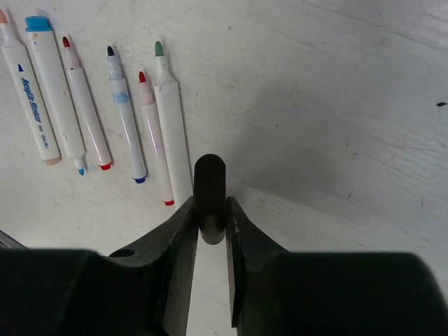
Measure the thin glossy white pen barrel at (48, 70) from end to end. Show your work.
Physical size ~ 10.2 cm
Endpoints: (34, 17), (75, 166)
Apparent size = sqrt((75 - 34)**2 + (166 - 17)**2) = 155 px
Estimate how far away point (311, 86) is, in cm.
11.8
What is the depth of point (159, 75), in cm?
13.9
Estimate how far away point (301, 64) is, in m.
0.12
